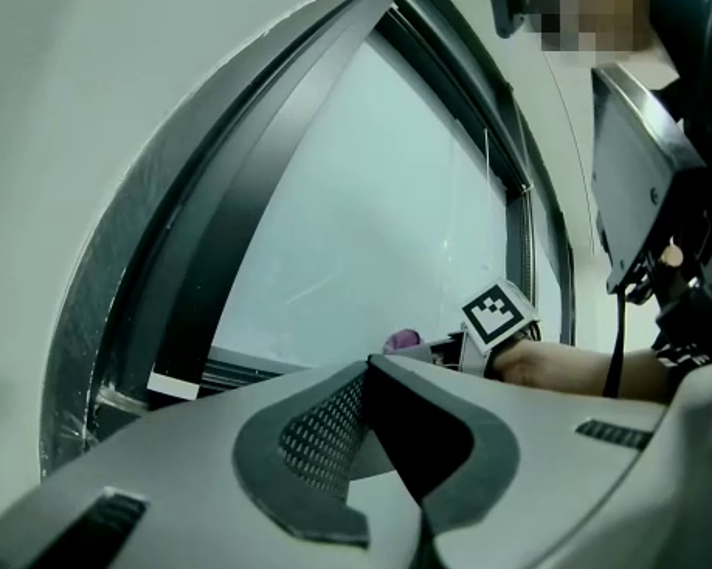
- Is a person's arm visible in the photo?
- Yes, a bare forearm and hand can be seen on the right side.
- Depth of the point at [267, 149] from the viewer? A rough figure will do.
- approx. 17 cm
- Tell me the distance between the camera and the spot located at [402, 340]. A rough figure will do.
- approx. 36 cm
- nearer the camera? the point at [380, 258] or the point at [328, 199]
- the point at [328, 199]
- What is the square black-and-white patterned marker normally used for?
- It is normally used to help a camera track position and orientation.
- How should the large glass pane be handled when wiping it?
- Wipe it gently with a soft cloth and avoid pressing hard on the glass.
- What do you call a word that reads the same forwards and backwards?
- A palindrome
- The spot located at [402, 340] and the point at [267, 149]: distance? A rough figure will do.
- approx. 31 cm
